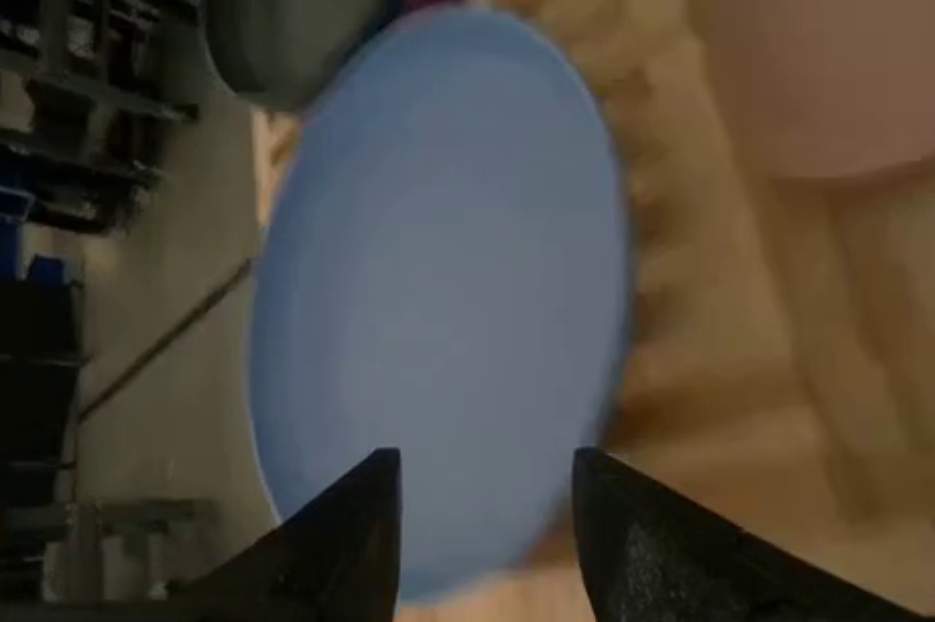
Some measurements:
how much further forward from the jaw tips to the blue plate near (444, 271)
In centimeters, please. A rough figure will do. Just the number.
14
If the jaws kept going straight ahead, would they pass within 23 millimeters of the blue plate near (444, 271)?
yes
